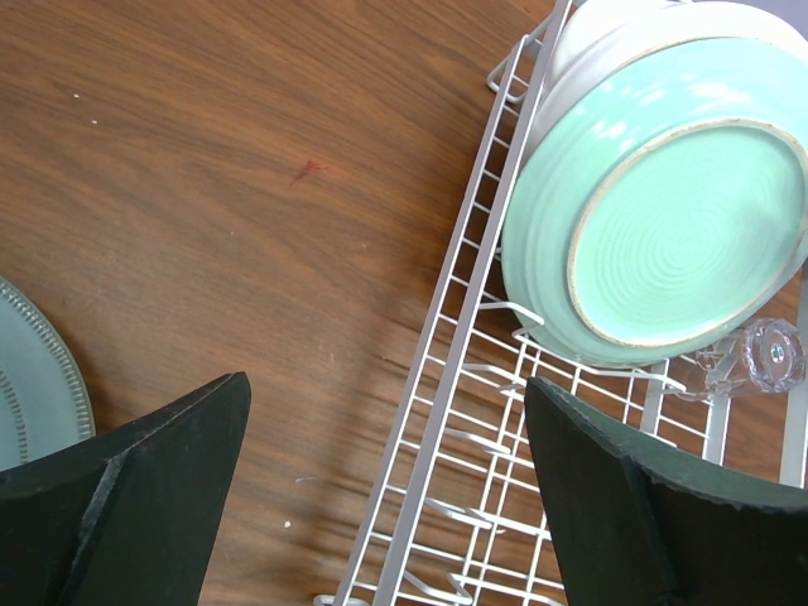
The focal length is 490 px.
Determine whether the rack at (452,530) is within 12 inches of the end-effector fingertips. (yes/no) -> Yes
Is the white bowl at (679,24) on the left or right of the gripper as seen in the photo? Reply in plain English. -> The white bowl at (679,24)? right.
Does the plate at (658,202) appear on the left or right relative to the tool tip? Reply in plain English. -> Hmm, right.
how far do I still have to push forward to be even with the white bowl at (679,24)
A rough figure will do. Reply in plain English. -> Close to 7 inches.
How far should the end effector advance along its axis to be level with the plate at (658,202)? A rough figure will do. Reply in plain English. -> The plate at (658,202): 5 inches.
